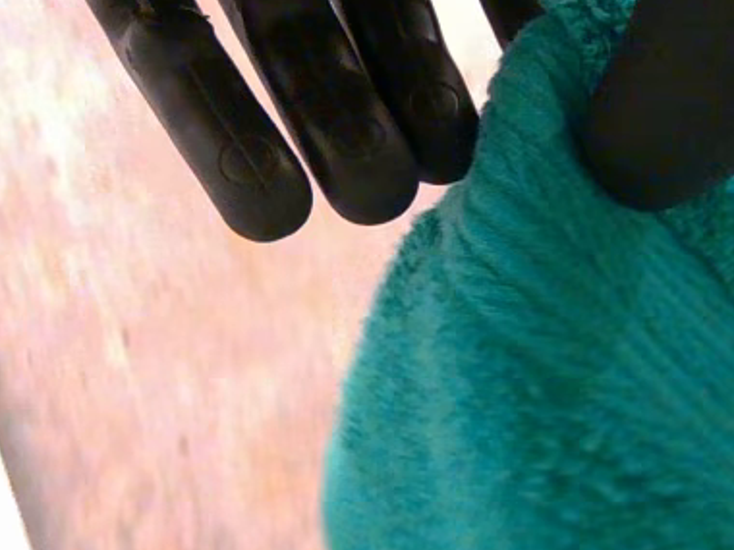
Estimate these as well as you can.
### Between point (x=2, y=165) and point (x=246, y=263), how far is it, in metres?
approx. 0.199 metres

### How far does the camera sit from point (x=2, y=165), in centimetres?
approx. 59.4 centimetres

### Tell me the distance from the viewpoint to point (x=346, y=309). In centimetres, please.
approx. 55.6 centimetres

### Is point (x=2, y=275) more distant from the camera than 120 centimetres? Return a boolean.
false

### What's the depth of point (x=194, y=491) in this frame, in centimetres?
approx. 56.2 centimetres

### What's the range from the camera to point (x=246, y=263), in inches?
approx. 22.4 inches

